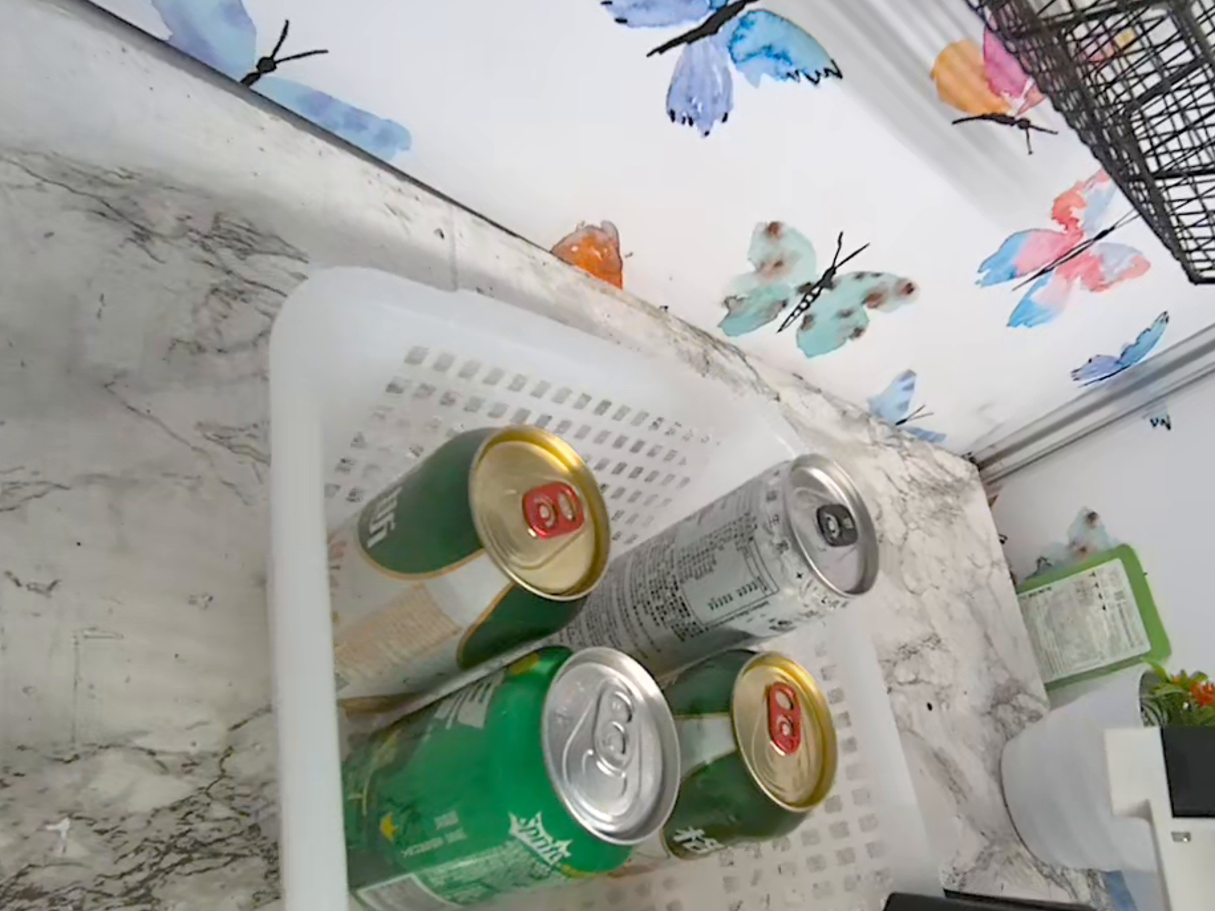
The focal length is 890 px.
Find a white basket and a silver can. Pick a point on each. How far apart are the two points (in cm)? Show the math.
White basket: pixel (403, 365), depth ≈ 29.9 cm
Silver can: pixel (765, 558), depth ≈ 32.5 cm
Offset across the image ≈ 13.8 cm
Depth offset = 32.5 − 29.9 = 2.6 cm
Straight-line distance = √(offset across the image² + depth offset²) = √(13.8² + 2.6²) = 14.0 cm
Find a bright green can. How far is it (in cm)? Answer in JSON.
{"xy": [509, 790], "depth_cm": 24.6}
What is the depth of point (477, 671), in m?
0.29
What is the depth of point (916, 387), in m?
0.76
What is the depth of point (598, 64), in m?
0.45
